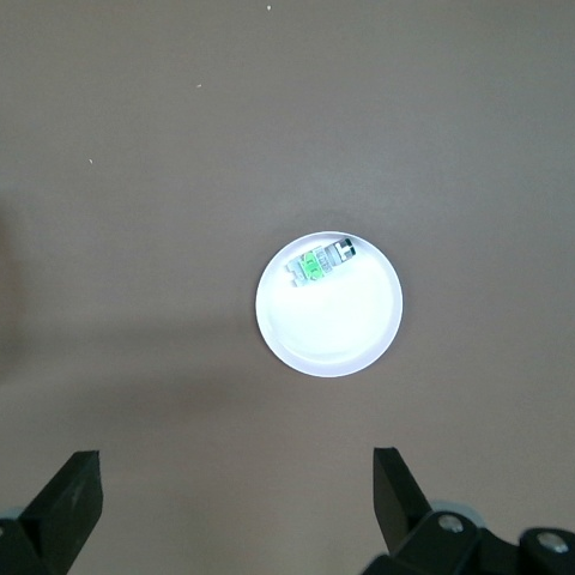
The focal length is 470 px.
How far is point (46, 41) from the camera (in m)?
0.57
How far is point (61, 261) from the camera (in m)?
0.60
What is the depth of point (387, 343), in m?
0.58
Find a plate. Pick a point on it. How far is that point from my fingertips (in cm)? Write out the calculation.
Where the fingertips would meet: pixel (236, 458), depth ≈ 16.4 cm
Plate: pixel (330, 326), depth ≈ 59.9 cm
Ahead = object depth - fingertip depth = 59.9 - 16.4 = 43.5 cm
Right of the fingertips ≈ 9.1 cm
Down from the fingertips ≈ -1.2 cm
Straight-line distance = √(ahead² + right² + down²) = √(43.5² + 9.1² + (-1.2)²) = 44.5 cm
